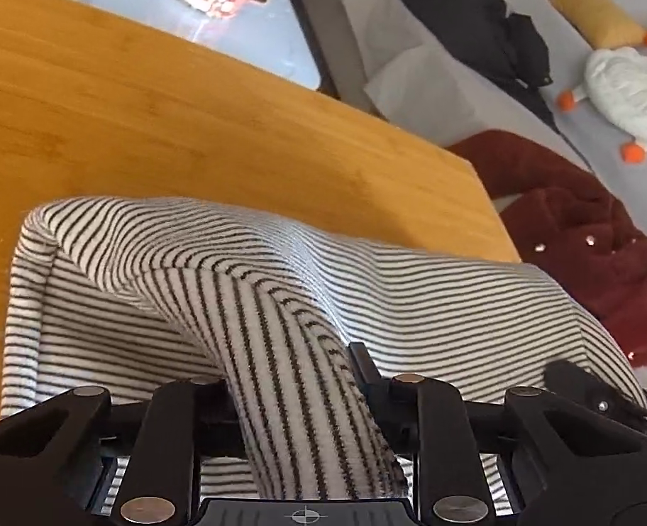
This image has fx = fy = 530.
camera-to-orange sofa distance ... Can't see any orange sofa
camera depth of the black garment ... 53.0 inches
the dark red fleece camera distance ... 32.9 inches
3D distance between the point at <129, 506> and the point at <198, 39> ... 26.1 inches
